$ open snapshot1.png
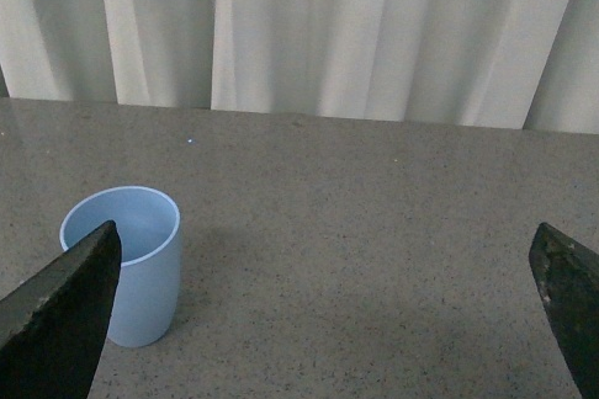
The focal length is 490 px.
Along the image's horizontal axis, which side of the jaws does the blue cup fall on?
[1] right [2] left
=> 2
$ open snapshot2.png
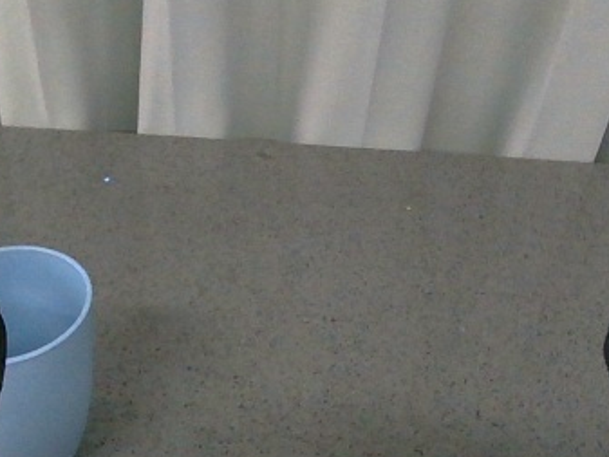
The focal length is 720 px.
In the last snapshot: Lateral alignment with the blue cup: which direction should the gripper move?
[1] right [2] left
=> 2
